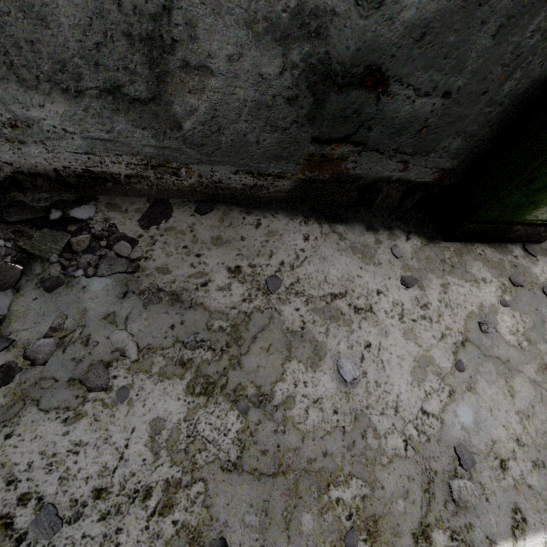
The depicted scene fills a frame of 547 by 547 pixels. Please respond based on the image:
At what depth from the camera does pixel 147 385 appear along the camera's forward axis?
77.2 inches

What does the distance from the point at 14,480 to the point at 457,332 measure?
137 inches

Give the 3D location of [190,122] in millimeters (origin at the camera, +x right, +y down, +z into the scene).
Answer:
(-667, -1208, 2189)

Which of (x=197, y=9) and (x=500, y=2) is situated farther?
(x=500, y=2)

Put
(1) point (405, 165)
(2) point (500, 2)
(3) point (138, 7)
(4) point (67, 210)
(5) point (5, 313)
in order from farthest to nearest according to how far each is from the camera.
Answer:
1. (1) point (405, 165)
2. (4) point (67, 210)
3. (5) point (5, 313)
4. (2) point (500, 2)
5. (3) point (138, 7)

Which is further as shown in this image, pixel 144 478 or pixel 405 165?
pixel 405 165

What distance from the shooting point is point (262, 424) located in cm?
195

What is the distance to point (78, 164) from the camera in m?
2.41

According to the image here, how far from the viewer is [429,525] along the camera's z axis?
71.2 inches

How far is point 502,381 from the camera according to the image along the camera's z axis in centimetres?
241

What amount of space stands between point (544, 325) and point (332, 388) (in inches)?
95.7

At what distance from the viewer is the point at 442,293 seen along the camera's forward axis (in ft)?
9.18

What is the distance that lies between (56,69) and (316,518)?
3358 mm

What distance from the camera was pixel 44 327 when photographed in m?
2.04

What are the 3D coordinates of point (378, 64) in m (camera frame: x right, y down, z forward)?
(0.75, -1.50, 1.96)

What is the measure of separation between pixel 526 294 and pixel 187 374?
3.55 meters

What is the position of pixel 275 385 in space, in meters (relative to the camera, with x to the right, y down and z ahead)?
(0.02, 0.86, 2.10)

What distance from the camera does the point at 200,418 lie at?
1.91 m

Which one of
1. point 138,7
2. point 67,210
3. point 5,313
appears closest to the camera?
point 138,7

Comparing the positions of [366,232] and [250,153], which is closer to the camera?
[250,153]

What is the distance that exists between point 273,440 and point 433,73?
293 cm

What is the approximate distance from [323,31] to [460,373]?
2830 millimetres

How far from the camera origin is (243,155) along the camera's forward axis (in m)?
2.49
